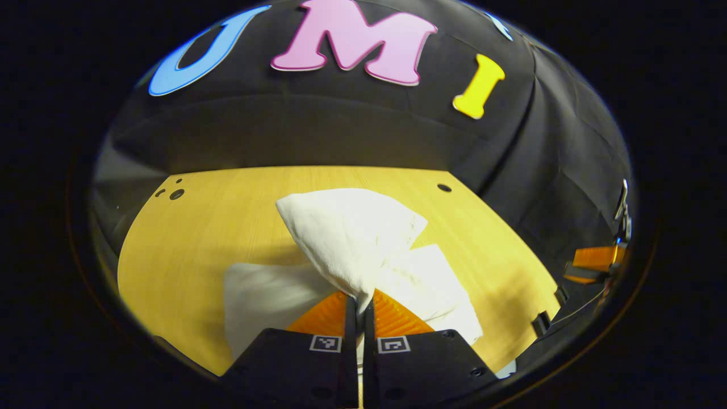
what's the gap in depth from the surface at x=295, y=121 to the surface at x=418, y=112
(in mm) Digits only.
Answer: 79
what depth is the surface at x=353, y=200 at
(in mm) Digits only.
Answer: 184
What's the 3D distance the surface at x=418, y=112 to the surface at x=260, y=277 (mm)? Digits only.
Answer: 597
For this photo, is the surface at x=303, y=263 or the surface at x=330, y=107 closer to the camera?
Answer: surface at x=303, y=263
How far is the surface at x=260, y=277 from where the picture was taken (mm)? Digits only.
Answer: 214
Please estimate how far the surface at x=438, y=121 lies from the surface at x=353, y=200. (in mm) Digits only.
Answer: 526
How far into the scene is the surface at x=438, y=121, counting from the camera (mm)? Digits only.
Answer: 508
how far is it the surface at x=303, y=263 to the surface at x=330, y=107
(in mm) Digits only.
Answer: 401
